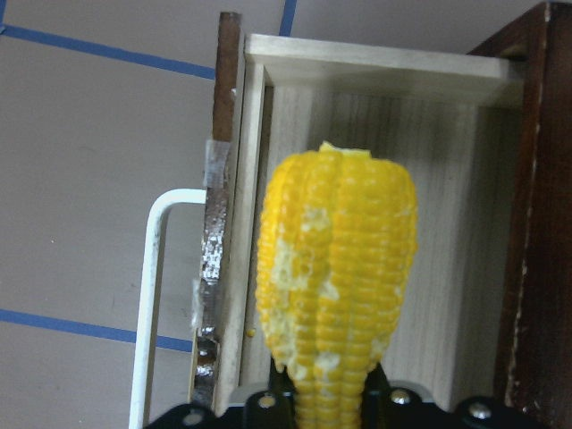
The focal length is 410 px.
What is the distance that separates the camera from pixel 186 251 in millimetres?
366

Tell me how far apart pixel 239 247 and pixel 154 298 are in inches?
2.09

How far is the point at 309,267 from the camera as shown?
117 mm

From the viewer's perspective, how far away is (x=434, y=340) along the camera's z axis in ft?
0.866

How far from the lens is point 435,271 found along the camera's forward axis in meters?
0.262

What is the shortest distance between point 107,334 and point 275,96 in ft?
0.833

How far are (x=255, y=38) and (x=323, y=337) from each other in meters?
0.149

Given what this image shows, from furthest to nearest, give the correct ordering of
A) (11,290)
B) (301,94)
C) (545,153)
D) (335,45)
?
1. (11,290)
2. (301,94)
3. (335,45)
4. (545,153)

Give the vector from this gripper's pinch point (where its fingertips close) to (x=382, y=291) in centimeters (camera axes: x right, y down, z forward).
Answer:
(1.4, -3.6, -4.3)

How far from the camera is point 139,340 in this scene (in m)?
0.220

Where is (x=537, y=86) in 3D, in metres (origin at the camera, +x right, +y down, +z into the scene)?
(0.106, -0.055, 0.175)

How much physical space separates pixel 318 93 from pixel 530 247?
146 millimetres

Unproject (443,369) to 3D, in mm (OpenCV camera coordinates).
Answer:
(99, 98, 265)

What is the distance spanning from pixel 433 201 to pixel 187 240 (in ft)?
0.692

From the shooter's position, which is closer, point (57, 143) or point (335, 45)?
point (335, 45)

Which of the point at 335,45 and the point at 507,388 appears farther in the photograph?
the point at 335,45

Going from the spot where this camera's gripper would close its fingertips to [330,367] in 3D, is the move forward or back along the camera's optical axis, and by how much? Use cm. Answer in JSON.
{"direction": "back", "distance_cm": 4.1}

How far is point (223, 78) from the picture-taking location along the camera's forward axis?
180 mm

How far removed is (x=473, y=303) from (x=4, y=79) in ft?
1.338

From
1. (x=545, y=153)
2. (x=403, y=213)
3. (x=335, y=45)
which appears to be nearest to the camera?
(x=403, y=213)

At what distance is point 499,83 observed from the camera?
21.1 cm

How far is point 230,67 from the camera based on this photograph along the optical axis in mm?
180

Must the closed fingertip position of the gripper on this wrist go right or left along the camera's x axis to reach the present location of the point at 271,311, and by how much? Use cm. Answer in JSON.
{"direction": "left", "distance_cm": 1.8}

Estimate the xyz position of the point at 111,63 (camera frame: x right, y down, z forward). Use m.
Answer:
(-0.153, -0.132, 0.359)

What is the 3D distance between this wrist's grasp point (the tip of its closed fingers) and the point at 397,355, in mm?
122

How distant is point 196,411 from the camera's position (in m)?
0.107
